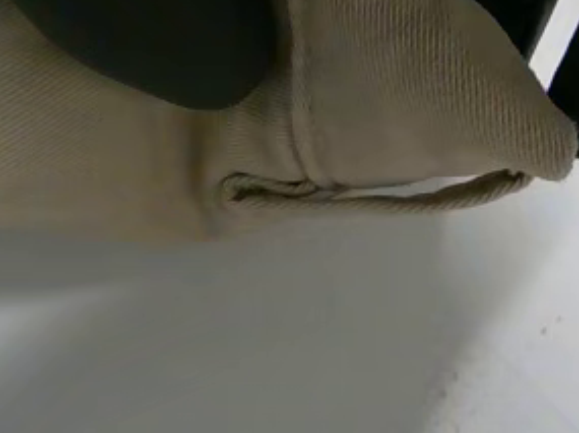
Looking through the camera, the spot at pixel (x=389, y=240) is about 19.3 cm away.
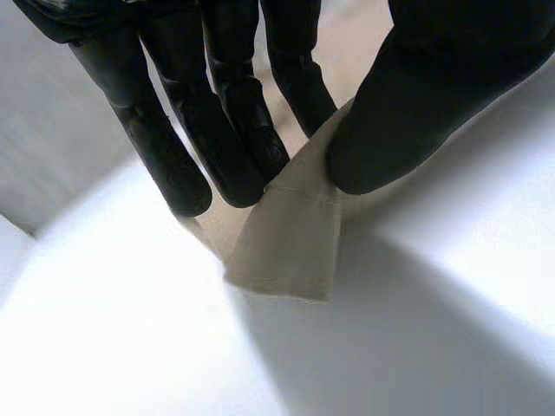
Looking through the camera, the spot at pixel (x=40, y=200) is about 68.1 cm away.
